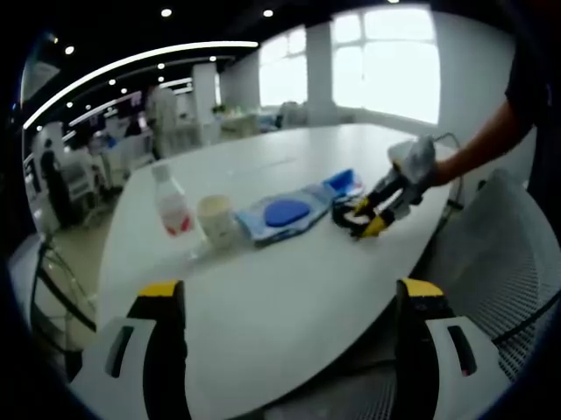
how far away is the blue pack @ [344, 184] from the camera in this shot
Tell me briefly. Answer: Estimated at 49.8 cm.
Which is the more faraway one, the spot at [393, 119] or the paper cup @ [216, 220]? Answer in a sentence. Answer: The spot at [393, 119] sits farther back.
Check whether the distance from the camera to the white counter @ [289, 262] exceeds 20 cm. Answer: yep
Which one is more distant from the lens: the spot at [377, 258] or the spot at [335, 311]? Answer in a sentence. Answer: It would be the spot at [377, 258].
